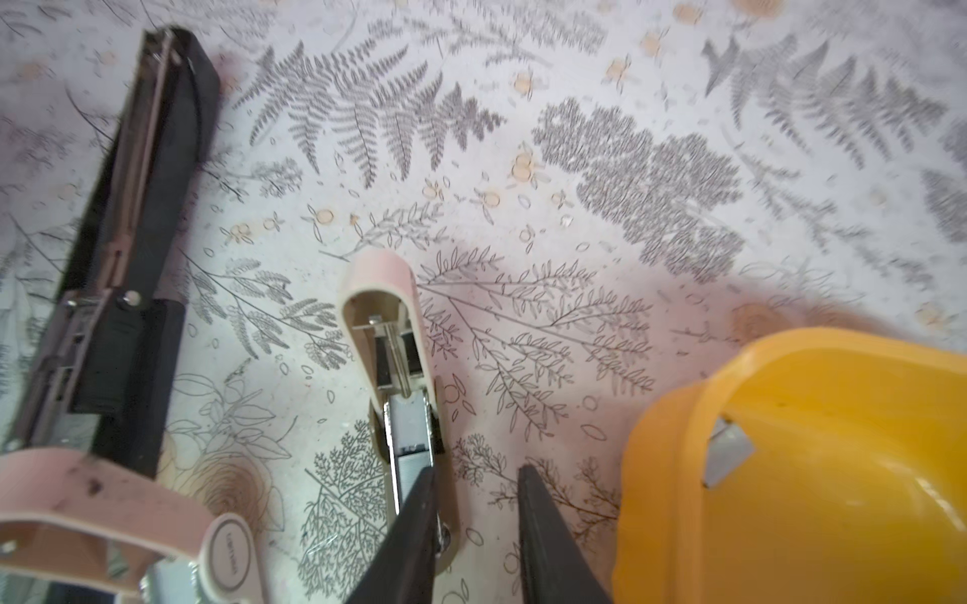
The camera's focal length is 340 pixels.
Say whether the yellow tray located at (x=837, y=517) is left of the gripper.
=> No
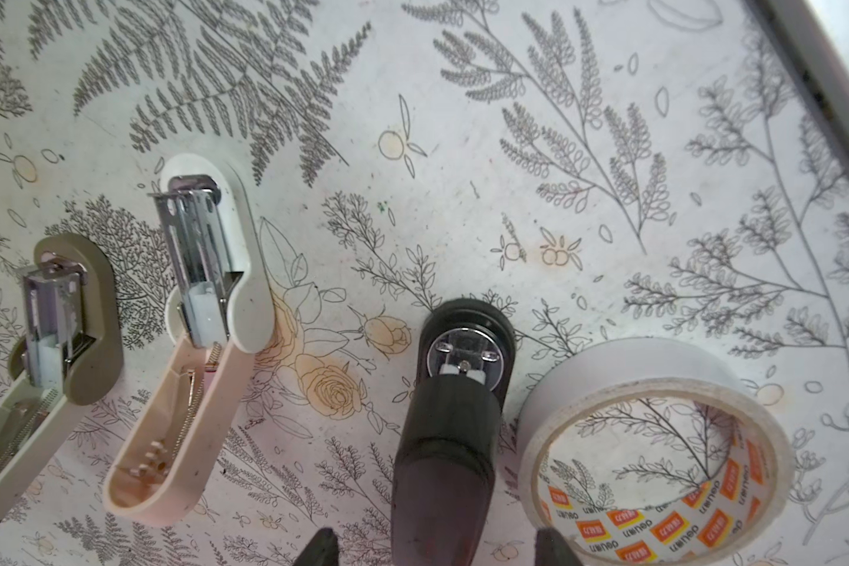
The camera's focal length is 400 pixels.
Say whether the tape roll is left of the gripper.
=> No
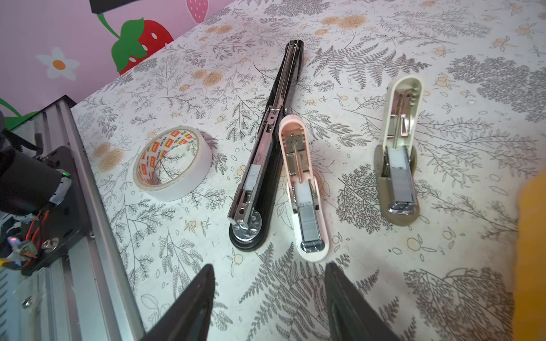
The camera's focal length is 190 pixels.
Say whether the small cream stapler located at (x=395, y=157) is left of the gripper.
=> No
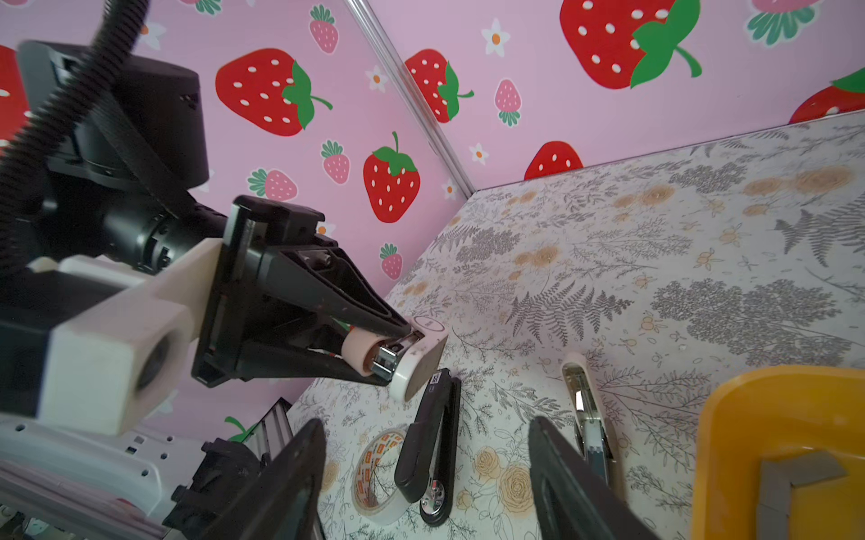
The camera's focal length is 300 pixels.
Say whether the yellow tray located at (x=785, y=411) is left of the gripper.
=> No
